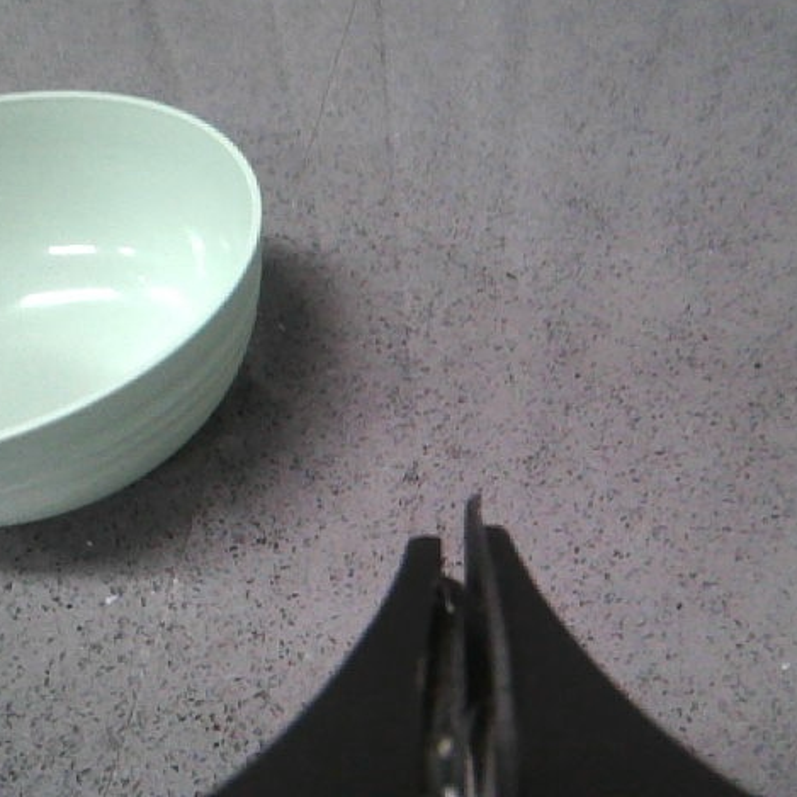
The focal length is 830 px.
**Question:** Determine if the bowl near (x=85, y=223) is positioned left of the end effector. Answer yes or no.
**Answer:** yes

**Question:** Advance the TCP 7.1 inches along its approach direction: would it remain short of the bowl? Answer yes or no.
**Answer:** yes

